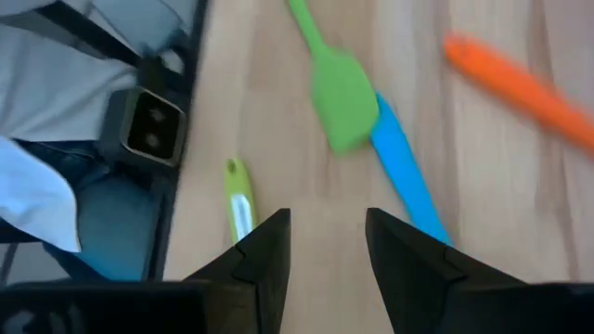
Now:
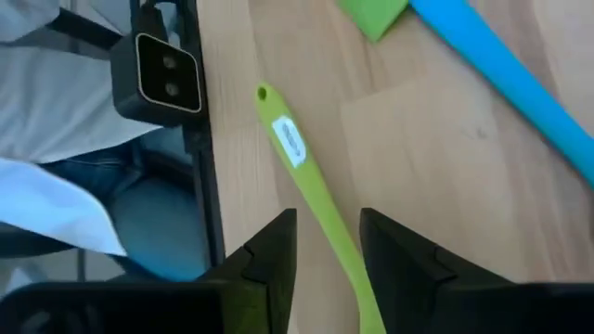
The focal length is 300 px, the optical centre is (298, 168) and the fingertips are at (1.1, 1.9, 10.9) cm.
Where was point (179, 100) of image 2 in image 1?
[156, 151]
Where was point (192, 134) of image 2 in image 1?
[160, 178]
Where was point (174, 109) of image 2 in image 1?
[150, 159]
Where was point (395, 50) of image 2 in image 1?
[351, 169]
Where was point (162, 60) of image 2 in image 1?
[153, 112]
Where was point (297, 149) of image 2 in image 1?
[245, 226]
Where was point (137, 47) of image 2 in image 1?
[136, 104]
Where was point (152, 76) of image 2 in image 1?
[139, 128]
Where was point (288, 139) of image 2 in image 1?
[240, 215]
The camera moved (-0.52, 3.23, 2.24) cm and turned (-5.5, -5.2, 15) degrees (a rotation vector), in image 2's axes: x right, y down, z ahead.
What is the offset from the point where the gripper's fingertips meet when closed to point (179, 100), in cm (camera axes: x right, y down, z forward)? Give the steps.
Match in image 1: (156, 151)
Lens distortion: small
With the camera's turn undone = (156, 151) rotated by (5.5, 5.2, -15) degrees = (184, 156)
Disparity in y = 156 - 100 = 56 px
Pixels from centre = 156 - 168 = -12 px
Depth = (focal length * move down - pixels from centre * move ahead) / disparity = (300 * 3.23 - (-12) * 2.24) / 56 = (969 - (-26.88)) / 56 = 995.88 / 56 = 17.8 cm
Right of the camera = (x - centre x) * depth / focal length = (179 - 298) * 17.8 / 300 = -7.1 cm
Down from the camera = (y - centre y) * depth / focal length = (100 - 168) * 17.8 / 300 = -4.0 cm
From the fingertips = (right, down, depth) - fingertips = (-7.1, -4.0, 17.8) - (1.1, 1.9, 10.9) = (-8.2, -5.9, 6.9) cm
Between the fingers? no
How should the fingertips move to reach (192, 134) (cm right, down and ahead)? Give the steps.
Match in image 1: (160, 178)
Lens distortion: small
With the camera's turn undone = (160, 178) rotated by (5.5, 5.2, -15) degrees = (195, 180)
Disparity in y = 180 - 134 = 46 px
Pixels from centre = 180 - 168 = 12 px
Depth = (focal length * move down - pixels from centre * move ahead) / disparity = (300 * 3.23 - 12 * 2.24) / 46 = (969 - 26.88) / 46 = 942.12 / 46 = 20.5 cm
Right of the camera = (x - centre x) * depth / focal length = (192 - 298) * 20.5 / 300 = -7.2 cm
Down from the camera = (y - centre y) * depth / focal length = (134 - 168) * 20.5 / 300 = -2.3 cm
From the fingertips = (right, down, depth) - fingertips = (-7.2, -2.3, 20.5) - (1.1, 1.9, 10.9) = (-8.3, -4.2, 9.6) cm
Between the fingers? no
